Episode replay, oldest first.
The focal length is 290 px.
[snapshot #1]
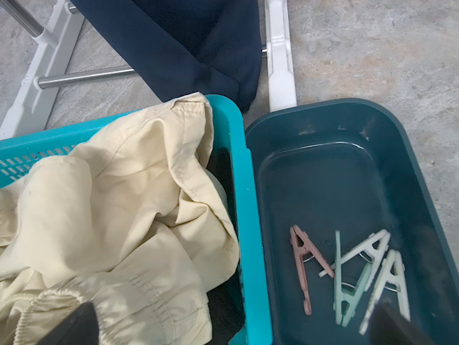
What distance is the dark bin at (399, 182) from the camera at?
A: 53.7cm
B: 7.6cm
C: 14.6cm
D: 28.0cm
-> D: 28.0cm
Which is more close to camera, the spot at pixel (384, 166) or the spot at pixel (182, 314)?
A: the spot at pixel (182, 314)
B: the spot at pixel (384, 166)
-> A: the spot at pixel (182, 314)
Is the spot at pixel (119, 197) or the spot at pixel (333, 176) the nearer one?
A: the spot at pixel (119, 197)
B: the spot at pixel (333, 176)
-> A: the spot at pixel (119, 197)
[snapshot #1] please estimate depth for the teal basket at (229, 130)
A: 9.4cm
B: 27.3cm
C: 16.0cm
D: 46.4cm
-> B: 27.3cm
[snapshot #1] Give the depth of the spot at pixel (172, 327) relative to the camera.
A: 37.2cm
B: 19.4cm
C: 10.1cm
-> B: 19.4cm
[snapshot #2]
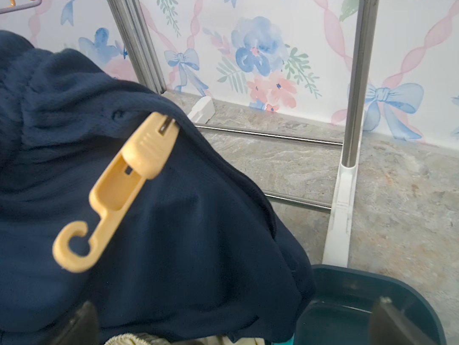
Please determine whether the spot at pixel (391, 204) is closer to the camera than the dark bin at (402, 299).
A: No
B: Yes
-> A: No
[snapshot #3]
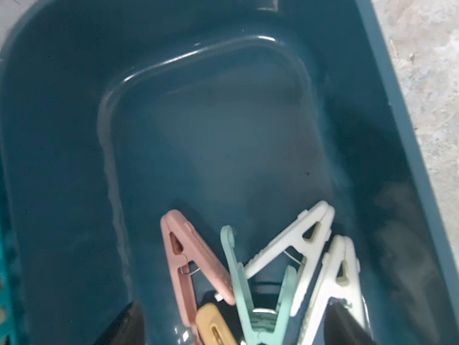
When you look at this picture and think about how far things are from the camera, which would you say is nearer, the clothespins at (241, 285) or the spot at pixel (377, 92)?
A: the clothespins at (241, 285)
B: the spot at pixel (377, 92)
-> B: the spot at pixel (377, 92)
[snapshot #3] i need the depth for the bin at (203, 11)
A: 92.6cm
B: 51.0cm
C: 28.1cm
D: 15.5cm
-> D: 15.5cm
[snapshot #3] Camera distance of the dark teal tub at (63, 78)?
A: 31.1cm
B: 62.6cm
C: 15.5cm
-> C: 15.5cm
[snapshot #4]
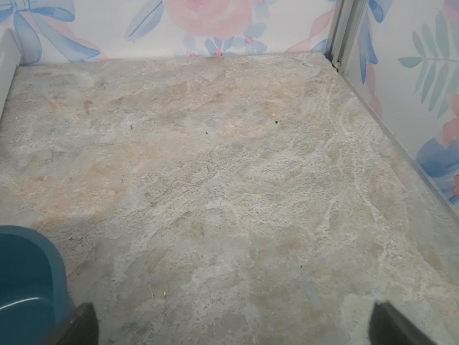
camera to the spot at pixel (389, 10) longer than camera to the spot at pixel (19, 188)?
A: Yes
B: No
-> A: Yes
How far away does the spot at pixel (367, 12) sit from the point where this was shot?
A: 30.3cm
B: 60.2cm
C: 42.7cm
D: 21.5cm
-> C: 42.7cm
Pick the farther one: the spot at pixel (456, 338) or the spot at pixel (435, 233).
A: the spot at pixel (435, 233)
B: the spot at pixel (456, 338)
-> A: the spot at pixel (435, 233)
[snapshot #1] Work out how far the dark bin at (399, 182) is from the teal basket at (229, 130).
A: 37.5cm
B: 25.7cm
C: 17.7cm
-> C: 17.7cm
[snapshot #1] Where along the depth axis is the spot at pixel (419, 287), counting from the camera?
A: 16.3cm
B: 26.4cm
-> B: 26.4cm
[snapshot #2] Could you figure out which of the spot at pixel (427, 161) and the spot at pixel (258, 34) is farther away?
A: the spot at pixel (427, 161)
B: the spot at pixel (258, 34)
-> B: the spot at pixel (258, 34)
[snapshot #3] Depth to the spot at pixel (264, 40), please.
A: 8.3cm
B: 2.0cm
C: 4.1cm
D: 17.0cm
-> D: 17.0cm
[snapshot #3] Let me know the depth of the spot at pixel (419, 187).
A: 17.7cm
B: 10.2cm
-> B: 10.2cm
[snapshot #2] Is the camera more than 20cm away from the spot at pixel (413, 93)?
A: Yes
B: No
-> A: Yes
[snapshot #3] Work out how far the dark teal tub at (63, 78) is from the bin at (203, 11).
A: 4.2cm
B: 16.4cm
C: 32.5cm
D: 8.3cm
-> D: 8.3cm
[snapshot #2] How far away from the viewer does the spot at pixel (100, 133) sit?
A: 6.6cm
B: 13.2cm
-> B: 13.2cm
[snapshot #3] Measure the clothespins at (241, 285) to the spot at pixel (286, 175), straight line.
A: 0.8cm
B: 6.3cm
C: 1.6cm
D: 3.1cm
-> B: 6.3cm
